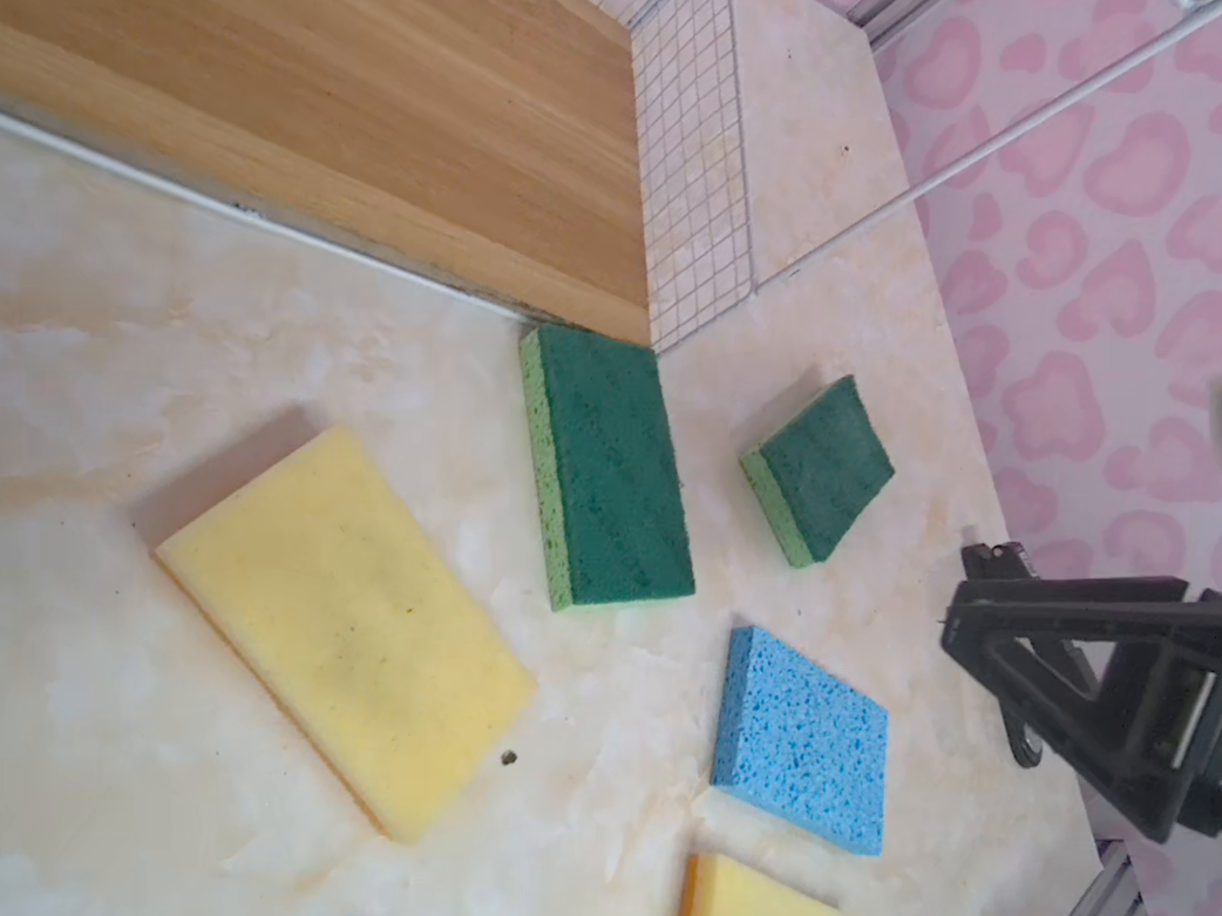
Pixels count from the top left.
<question>Which side of the blue sponge near [803, 730] is the yellow sponge near [311, 568] on in the image, left or right?</question>
<answer>Left</answer>
<question>From where the camera sits, is the yellow sponge near [311, 568] farther or closer than the blue sponge near [803, 730]?</question>
<answer>Closer</answer>
<question>Assess: is the yellow sponge near [311, 568] too wide for a finger spread of 10 centimeters?</question>
<answer>No</answer>
<question>In this photo, would you say the yellow sponge near [311, 568] is down or up from the blue sponge near [803, 730]?</question>
<answer>Up</answer>
